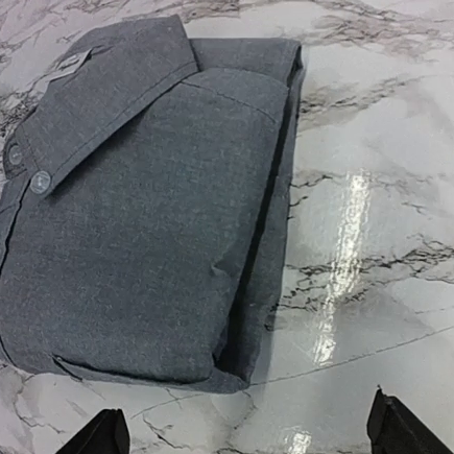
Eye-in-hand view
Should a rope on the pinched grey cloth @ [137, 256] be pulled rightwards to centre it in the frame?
yes
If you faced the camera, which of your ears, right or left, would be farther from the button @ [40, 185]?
left
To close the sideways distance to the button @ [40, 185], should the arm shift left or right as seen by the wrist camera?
left
